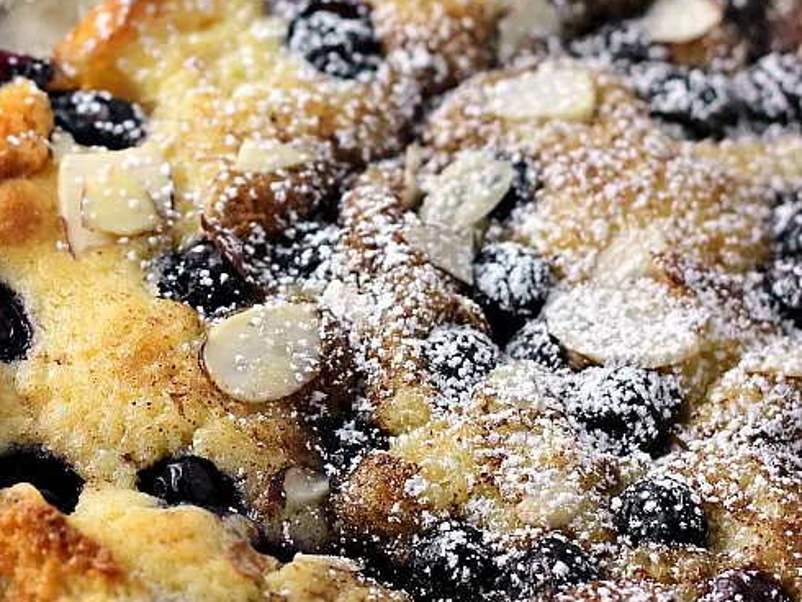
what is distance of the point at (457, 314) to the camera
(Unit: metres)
0.355m
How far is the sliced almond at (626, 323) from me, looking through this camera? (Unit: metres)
0.354m
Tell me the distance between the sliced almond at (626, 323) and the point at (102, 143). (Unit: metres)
0.066m
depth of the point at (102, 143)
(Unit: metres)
0.368m
